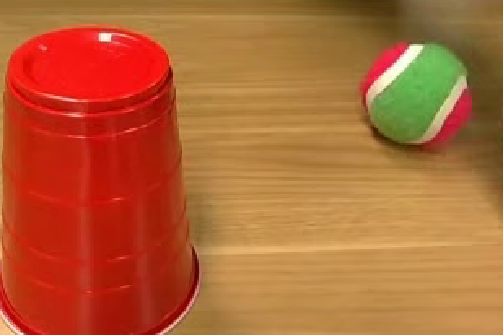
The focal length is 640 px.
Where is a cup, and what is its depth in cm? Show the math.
Position in the image: (98, 274)
Opposite edges: (4, 191), (183, 191)
Size in the image = 183 - 4 = 179 px
Physical size ≈ 6.9 cm
Depth = focal length × physical size / size in the image = 640 × 6.9 / 179 = 24.7 cm
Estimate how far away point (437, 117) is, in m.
0.376
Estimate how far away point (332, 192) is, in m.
0.365
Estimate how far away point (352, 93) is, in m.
0.465
